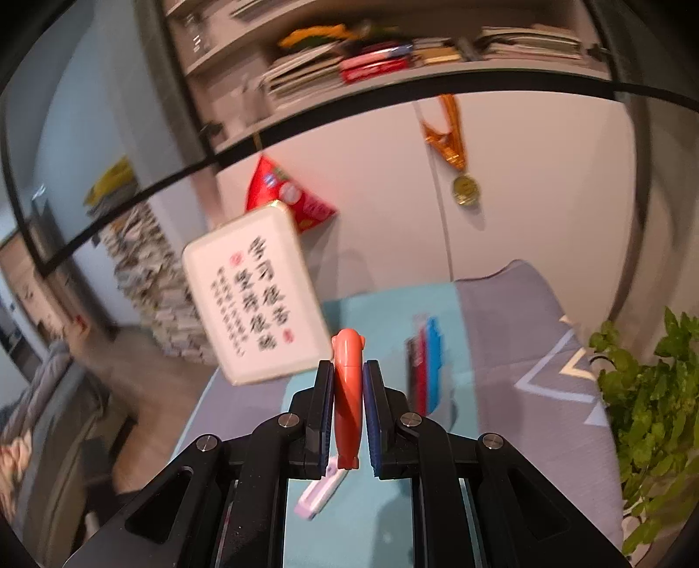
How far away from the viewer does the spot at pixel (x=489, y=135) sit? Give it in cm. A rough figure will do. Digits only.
40

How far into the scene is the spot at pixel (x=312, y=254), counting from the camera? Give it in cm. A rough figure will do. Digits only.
68

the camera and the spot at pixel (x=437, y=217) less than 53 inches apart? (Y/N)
Y

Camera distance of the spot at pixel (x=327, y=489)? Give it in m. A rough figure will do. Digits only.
0.22

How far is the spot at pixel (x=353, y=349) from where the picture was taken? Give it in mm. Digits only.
120

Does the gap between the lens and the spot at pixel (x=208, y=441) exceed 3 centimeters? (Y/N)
Y

